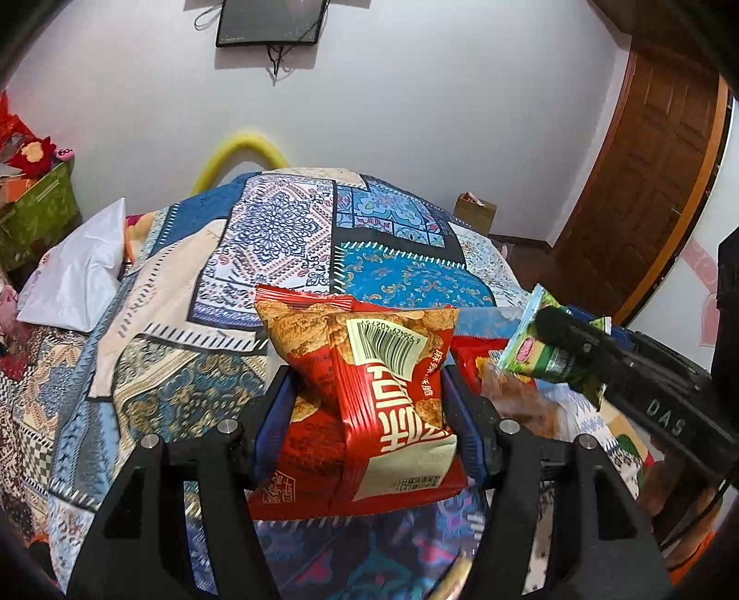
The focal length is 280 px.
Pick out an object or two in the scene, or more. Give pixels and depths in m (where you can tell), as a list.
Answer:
- patterned quilt (285, 231): 0.392 m
- red snack bag (364, 401): 0.086 m
- green pea packet (530, 346)
- red packet (476, 356): 0.238 m

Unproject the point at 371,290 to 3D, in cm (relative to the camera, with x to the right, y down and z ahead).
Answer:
(0.1, -1.0, 35.2)

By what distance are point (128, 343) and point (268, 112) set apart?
109.9cm

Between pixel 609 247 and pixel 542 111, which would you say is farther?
pixel 609 247

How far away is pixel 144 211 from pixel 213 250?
119.5cm

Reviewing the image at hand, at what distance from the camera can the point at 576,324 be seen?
0.393 ft

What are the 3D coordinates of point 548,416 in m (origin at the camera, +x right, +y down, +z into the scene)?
(0.131, 0.087, 0.165)

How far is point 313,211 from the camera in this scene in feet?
1.37

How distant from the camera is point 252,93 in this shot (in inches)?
33.72

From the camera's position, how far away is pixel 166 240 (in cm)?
43.1

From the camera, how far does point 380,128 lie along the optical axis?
111.4 cm

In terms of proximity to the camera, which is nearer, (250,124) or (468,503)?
(468,503)

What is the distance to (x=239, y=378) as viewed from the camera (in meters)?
0.26

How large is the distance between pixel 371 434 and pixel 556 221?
7.688ft

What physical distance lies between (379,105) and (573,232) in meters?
1.63

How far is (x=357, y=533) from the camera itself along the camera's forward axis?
0.538 feet

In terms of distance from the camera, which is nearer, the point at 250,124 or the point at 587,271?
the point at 250,124

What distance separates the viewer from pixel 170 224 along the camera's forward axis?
18.19 inches
